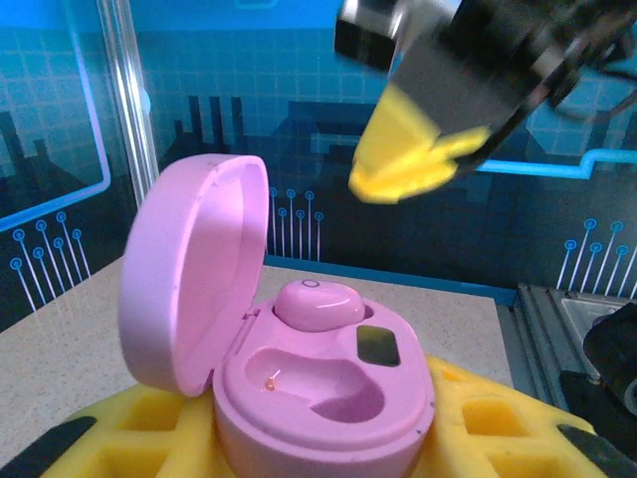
Prompt: Is the surface at [378, 179] set back farther from the camera than the surface at [302, 67]? (yes/no)
Response: no

Prompt: Which one is deeper in the image, the surface at [109, 19] or the surface at [383, 54]?
Response: the surface at [109, 19]

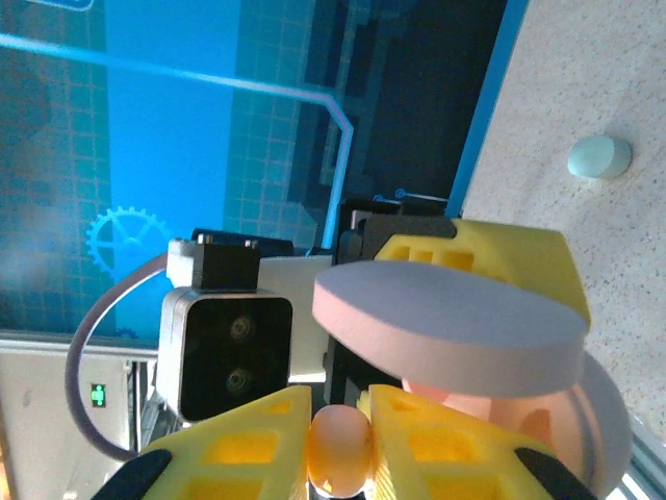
Prompt: Is the surface at [304, 259] set back farther from the camera than the surface at [322, 419]? (yes/no)
Response: yes

Prompt: Which one is deeper in the image, the surface at [495, 335] or the surface at [41, 405]?
Response: the surface at [41, 405]

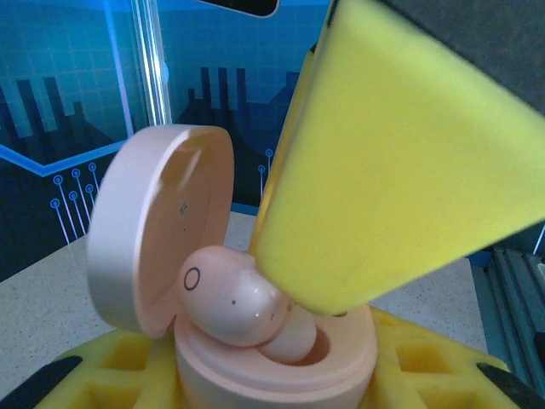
Prompt: Is the surface at [402, 337] set back farther from the camera than the surface at [31, 146]? (yes/no)
Response: no

Prompt: Which one is deeper in the image, the surface at [438, 141] or the surface at [265, 23]?
Response: the surface at [265, 23]

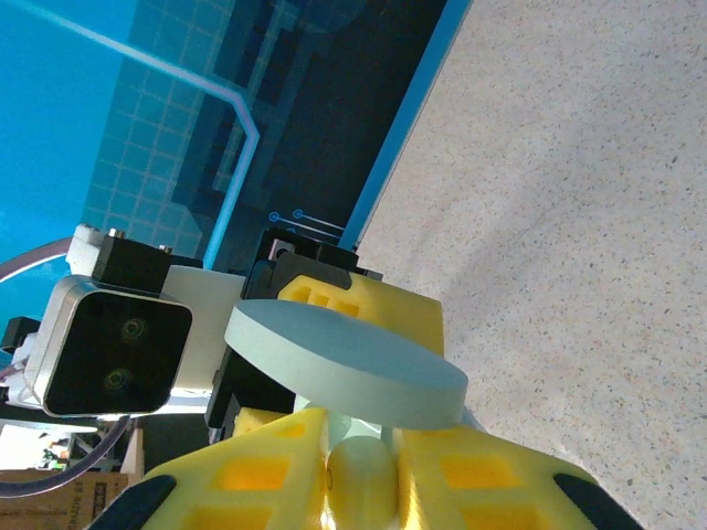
Prompt: Is the surface at [615, 465] set back farther from the camera than the surface at [343, 112]? (yes/no)
Response: no

Prompt: Which one is deeper in the image, the surface at [410, 457] or the surface at [504, 317]?
Response: the surface at [504, 317]

